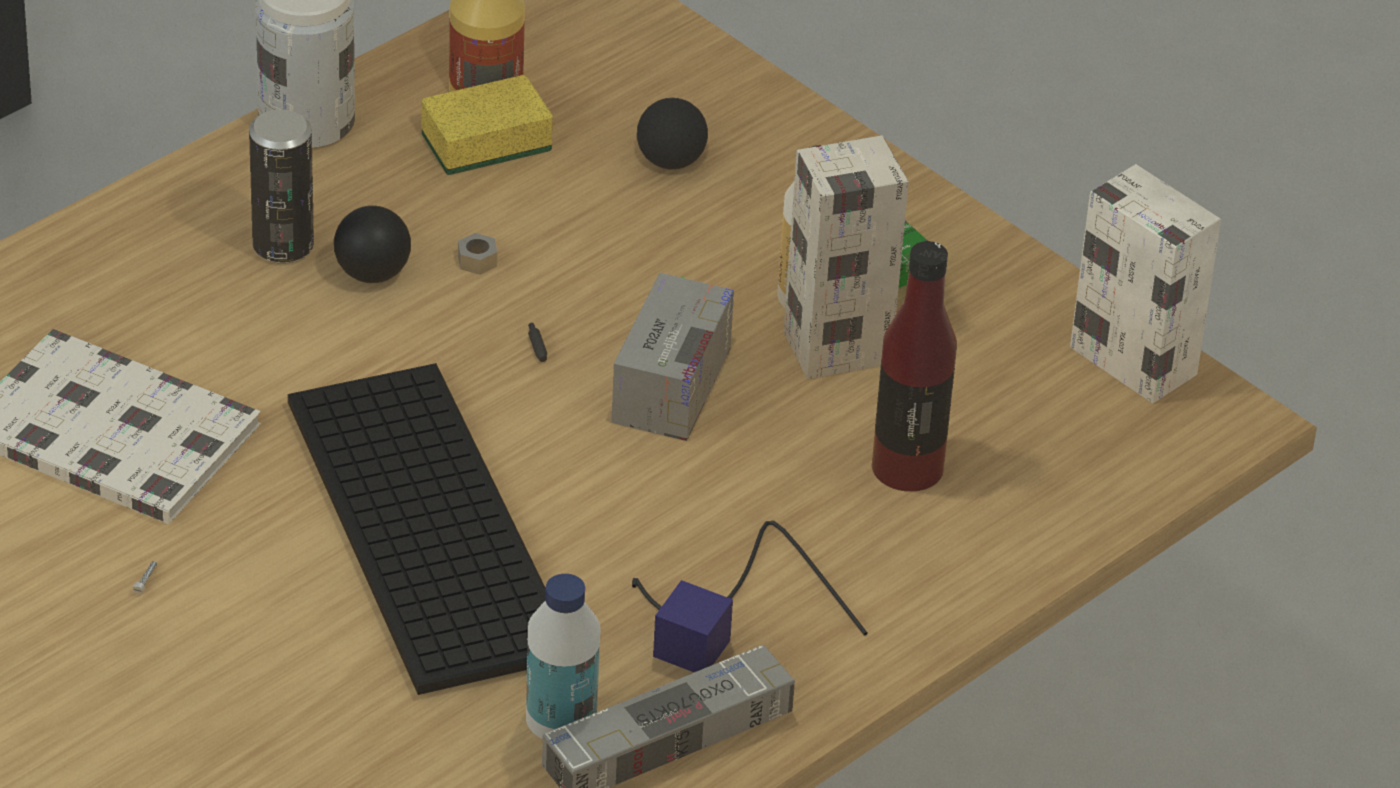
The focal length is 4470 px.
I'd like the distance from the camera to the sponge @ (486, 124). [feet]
Maybe 13.0 feet.

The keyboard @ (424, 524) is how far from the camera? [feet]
The depth is 11.8 feet.

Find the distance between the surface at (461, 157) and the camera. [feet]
Somewhere near 13.0 feet.

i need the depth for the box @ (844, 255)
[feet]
I'd say 12.1 feet.

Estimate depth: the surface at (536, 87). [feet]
Estimated at 13.3 feet.

